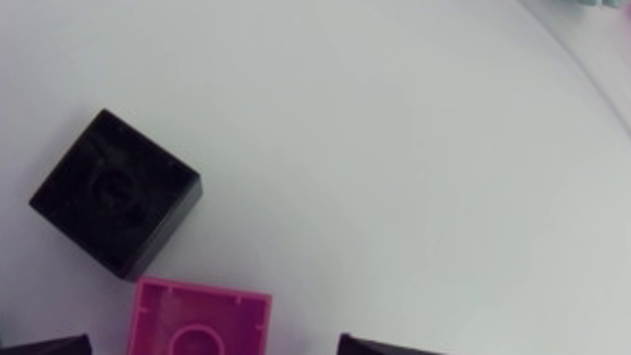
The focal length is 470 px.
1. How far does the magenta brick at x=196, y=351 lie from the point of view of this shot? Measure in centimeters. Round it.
The depth of the magenta brick at x=196, y=351 is 10 centimeters.
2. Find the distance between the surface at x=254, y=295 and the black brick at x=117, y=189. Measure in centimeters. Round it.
The distance of the surface at x=254, y=295 from the black brick at x=117, y=189 is about 4 centimeters.
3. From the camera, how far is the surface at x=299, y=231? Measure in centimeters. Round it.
The surface at x=299, y=231 has a depth from the camera of 13 centimeters.
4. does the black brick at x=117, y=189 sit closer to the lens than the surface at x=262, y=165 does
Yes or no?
yes
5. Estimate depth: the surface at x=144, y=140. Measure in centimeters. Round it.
As far as I can tell, the surface at x=144, y=140 is 11 centimeters from the camera.
